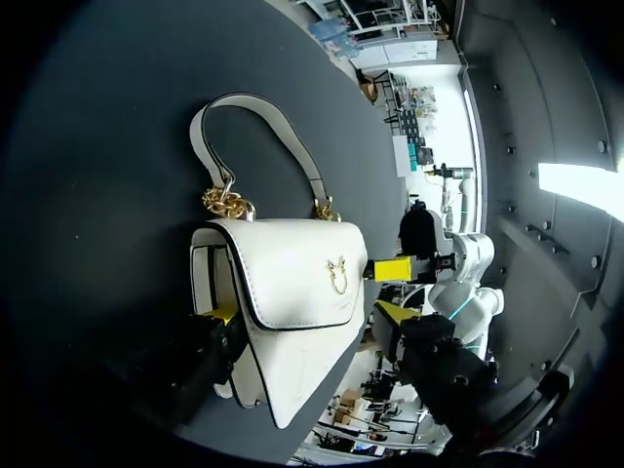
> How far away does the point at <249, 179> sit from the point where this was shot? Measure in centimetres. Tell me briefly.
Approximately 16.7 cm.
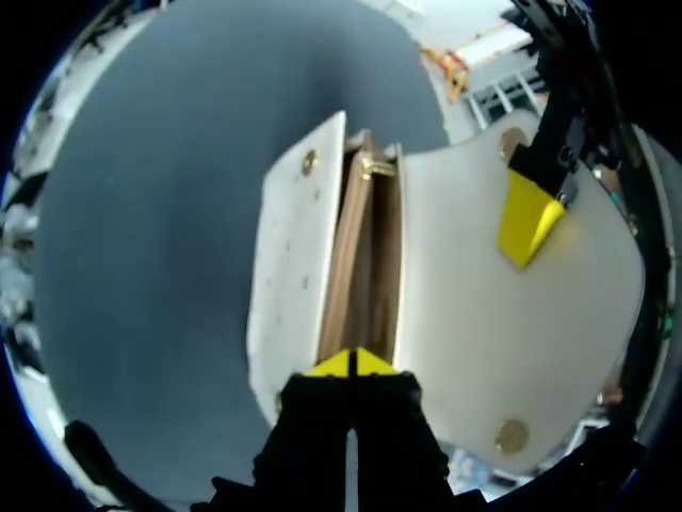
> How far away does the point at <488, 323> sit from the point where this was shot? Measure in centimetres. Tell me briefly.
Approximately 10.2 cm.
